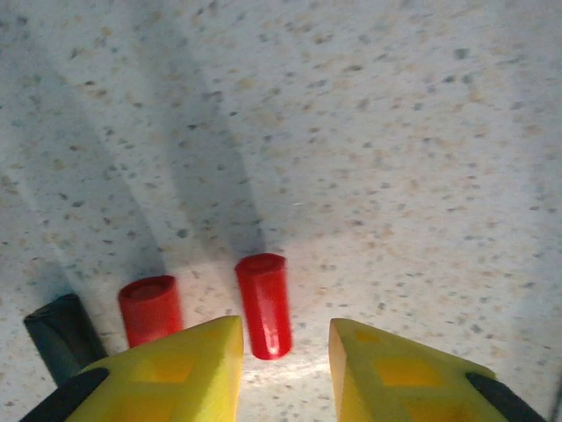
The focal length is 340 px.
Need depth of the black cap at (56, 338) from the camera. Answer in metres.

0.097 metres

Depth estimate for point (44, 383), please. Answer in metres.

0.111 metres

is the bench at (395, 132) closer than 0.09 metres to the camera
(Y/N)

N

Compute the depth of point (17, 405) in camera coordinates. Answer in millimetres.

111 millimetres

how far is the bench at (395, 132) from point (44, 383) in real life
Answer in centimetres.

14.4 centimetres

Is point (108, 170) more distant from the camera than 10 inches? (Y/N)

N

